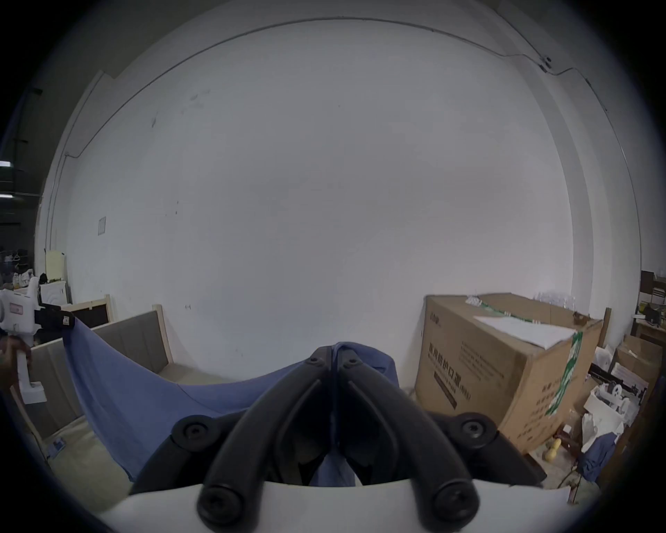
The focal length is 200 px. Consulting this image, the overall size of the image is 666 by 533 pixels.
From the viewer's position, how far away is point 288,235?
857mm

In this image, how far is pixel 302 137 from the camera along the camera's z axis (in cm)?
82.7

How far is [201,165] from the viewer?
87.3 cm

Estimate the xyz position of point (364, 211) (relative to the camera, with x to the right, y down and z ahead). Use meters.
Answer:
(0.139, -0.240, 0.825)

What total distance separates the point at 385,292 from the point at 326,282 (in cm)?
26.0

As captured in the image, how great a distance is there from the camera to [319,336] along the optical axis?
86.8 centimetres

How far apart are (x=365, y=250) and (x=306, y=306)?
0.362 meters

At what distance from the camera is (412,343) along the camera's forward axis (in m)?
0.838

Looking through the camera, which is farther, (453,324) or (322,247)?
(322,247)

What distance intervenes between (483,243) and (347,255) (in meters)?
0.682

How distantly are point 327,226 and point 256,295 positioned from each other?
456 mm

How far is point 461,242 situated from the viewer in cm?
79.3

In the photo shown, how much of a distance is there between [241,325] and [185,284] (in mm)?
420

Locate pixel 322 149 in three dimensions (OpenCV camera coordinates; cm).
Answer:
(-4.6, -55.2, 82.3)

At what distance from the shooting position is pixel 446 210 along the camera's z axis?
0.790 metres

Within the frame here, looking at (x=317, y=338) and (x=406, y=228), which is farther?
(x=317, y=338)

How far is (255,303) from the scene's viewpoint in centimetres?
88.4

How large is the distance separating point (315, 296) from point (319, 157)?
64.1 centimetres

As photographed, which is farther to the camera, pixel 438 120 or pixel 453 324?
pixel 438 120

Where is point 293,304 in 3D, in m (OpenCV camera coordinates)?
(-0.176, 0.169, 0.870)

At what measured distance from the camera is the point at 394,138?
790 mm
